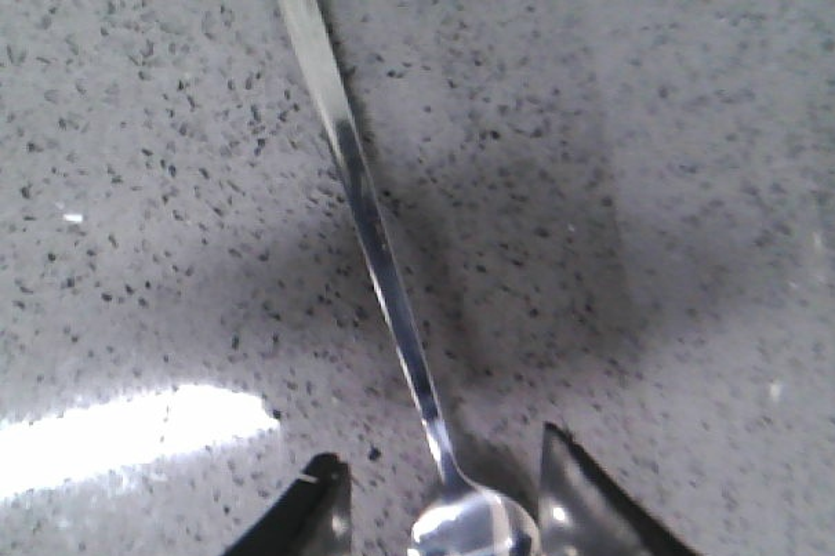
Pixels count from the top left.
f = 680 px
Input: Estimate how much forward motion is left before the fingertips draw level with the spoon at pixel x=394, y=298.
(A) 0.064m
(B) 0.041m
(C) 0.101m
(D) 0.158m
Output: (A) 0.064m
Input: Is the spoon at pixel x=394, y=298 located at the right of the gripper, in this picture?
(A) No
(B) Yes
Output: (A) No
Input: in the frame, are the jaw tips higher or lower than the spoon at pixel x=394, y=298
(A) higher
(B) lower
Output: (B) lower
